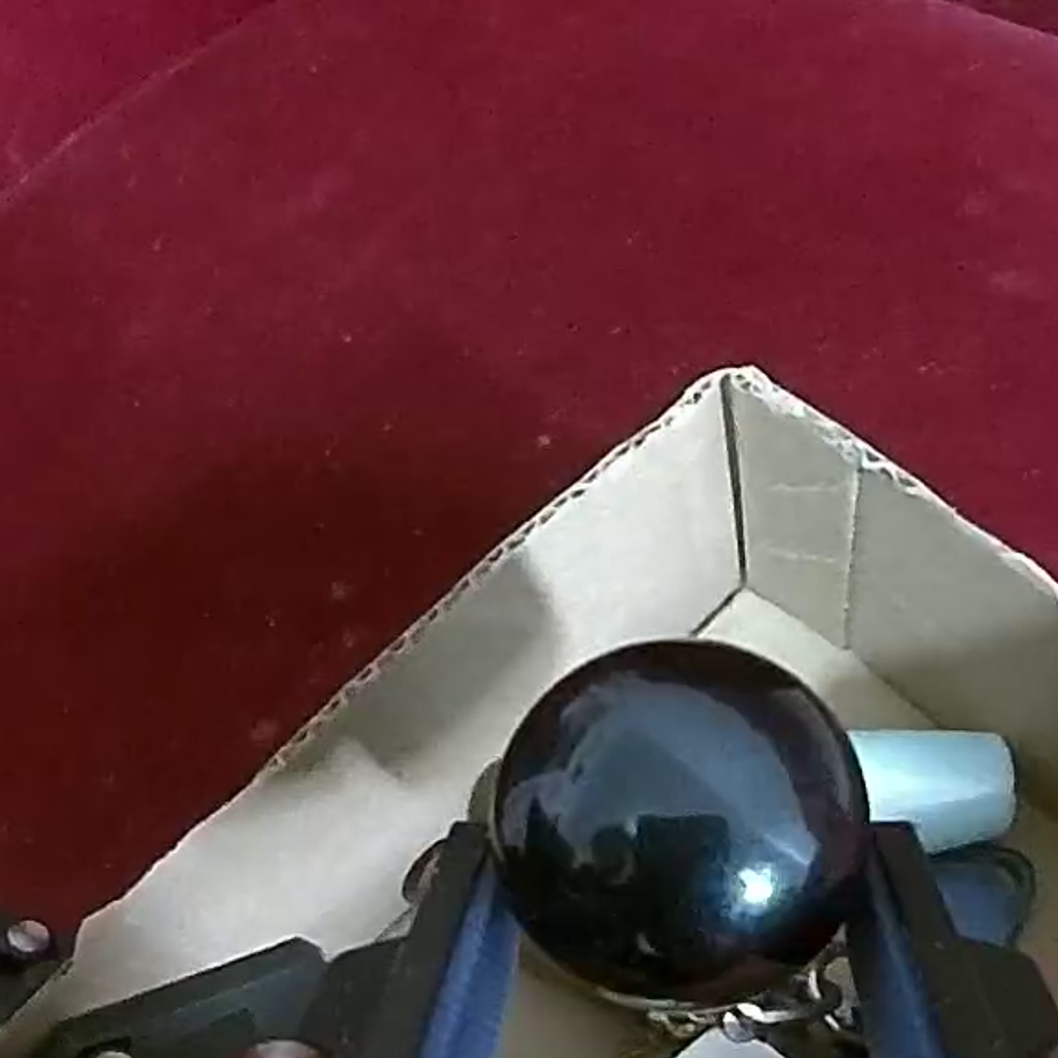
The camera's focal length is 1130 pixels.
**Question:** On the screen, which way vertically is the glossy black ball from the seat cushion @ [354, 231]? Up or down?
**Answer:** down

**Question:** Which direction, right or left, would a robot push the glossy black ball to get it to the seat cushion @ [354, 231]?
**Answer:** left

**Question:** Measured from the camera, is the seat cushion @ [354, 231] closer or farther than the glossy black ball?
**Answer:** farther

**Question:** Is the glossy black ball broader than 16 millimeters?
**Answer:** Yes.

